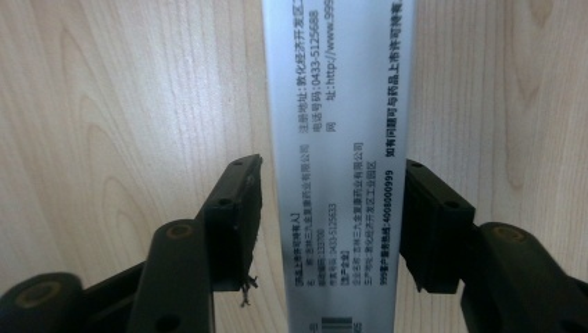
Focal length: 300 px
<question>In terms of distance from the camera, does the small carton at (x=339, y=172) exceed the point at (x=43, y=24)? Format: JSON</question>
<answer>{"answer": false}</answer>
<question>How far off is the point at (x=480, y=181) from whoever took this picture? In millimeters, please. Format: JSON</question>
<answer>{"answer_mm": 164}</answer>
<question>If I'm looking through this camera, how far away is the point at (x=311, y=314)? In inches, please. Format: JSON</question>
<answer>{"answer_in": 3.1}</answer>
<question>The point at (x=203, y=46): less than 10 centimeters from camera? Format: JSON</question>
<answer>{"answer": false}</answer>
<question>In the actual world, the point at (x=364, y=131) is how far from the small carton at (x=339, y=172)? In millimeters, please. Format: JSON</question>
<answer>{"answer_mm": 11}</answer>
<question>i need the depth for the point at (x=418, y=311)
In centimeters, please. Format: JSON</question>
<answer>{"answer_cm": 19.6}</answer>
